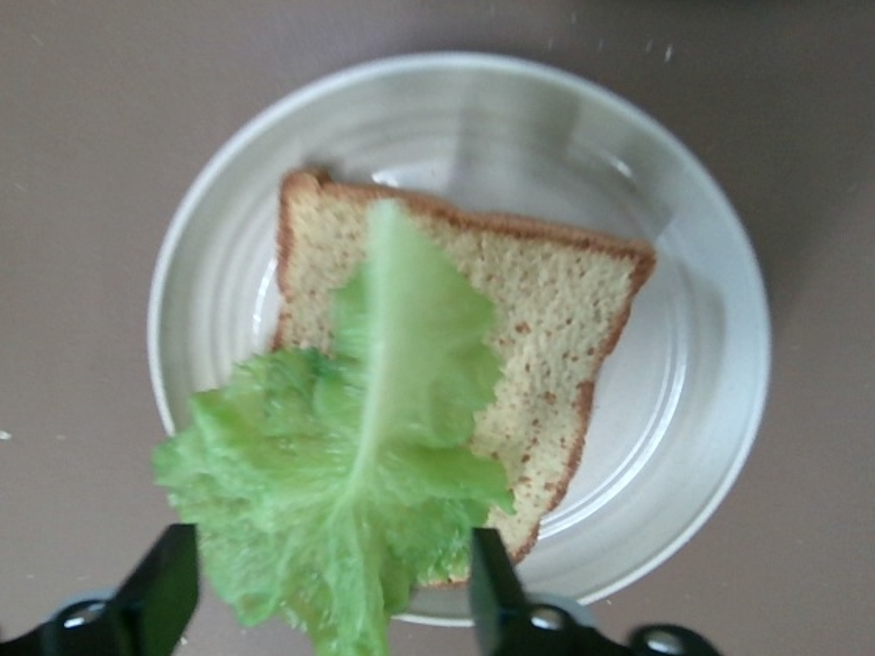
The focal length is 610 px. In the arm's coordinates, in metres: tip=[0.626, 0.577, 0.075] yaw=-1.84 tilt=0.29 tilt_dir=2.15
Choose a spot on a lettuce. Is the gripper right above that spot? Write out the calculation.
Lettuce: pixel (324, 474)
Spot straight below the gripper: (359, 495)
Gap right in the picture ≈ -0.013 m
Gap up in the picture ≈ 0.005 m
Picture right, in the arm's axes = (cos(yaw), sin(yaw)) = (cos(-1.84), sin(-1.84)) = (-0.266, -0.964)
Picture up, in the arm's axes = (-sin(yaw), cos(yaw)) = (0.964, -0.266)
Move = gap right × picture right + gap up × picture up = -0.013 × (-0.266, -0.964) + 0.005 × (0.964, -0.266) = (0.008, 0.011) m
Goal = tip + move = (0.626, 0.577) + (0.008, 0.011) = (0.634, 0.588) m
Length of the move = √(0.008² + 0.011²) = 0.014 m
Lined up (within 0.02 m)? 0.014 < 0.02, so yes
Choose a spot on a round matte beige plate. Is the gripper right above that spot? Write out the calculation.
Round matte beige plate: pixel (491, 133)
Spot straight below the gripper: (359, 495)
Gap right in the picture ≈ 0.035 m
Gap up in the picture ≈ 0.107 m
Picture right, in the arm's axes = (cos(yaw), sin(yaw)) = (cos(-1.84), sin(-1.84)) = (-0.266, -0.964)
Picture up, in the arm's axes = (-sin(yaw), cos(yaw)) = (0.964, -0.266)
Move = gap right × picture right + gap up × picture up = 0.035 × (-0.266, -0.964) + 0.107 × (0.964, -0.266) = (0.094, -0.062) m
Goal = tip + move = (0.626, 0.577) + (0.094, -0.062) = (0.720, 0.515) m
Length of the move = √(0.094² + (-0.062)²) = 0.113 m
Lined up (within 0.02 m)? 0.113 ≥ 0.02, so no
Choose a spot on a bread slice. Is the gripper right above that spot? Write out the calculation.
Bread slice: pixel (560, 283)
Spot straight below the gripper: (359, 495)
Gap right in the picture ≈ 0.057 m
Gap up in the picture ≈ 0.063 m
Picture right, in the arm's axes = (cos(yaw), sin(yaw)) = (cos(-1.84), sin(-1.84)) = (-0.266, -0.964)
Picture up, in the arm's axes = (-sin(yaw), cos(yaw)) = (0.964, -0.266)
Move = gap right × picture right + gap up × picture up = 0.057 × (-0.266, -0.964) + 0.063 × (0.964, -0.266) = (0.046, -0.072) m
Goal = tip + move = (0.626, 0.577) + (0.046, -0.072) = (0.672, 0.505) m
Length of the move = √(0.046² + (-0.072)²) = 0.085 m
Lined up (within 0.02 m)? 0.085 ≥ 0.02, so no
